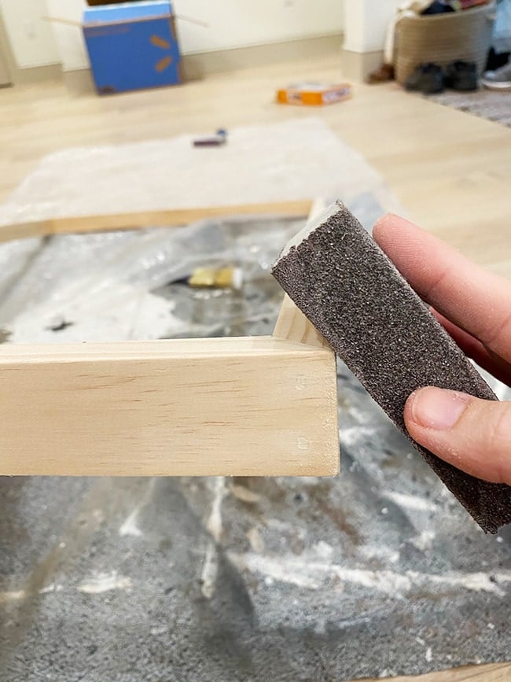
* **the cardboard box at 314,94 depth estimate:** 3.4 metres
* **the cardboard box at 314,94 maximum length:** 0.3 metres
